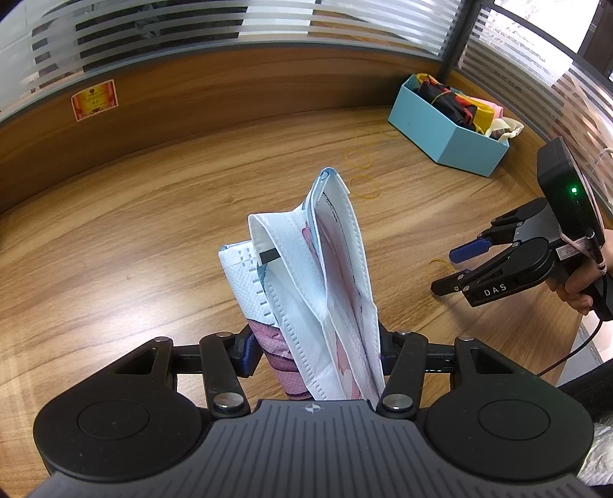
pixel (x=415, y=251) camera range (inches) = 13.4
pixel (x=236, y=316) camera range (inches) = 9.8
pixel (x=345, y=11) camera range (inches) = 13.9
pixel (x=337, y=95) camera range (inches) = 19.3
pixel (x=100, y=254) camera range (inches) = 9.8
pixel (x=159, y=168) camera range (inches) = 13.2
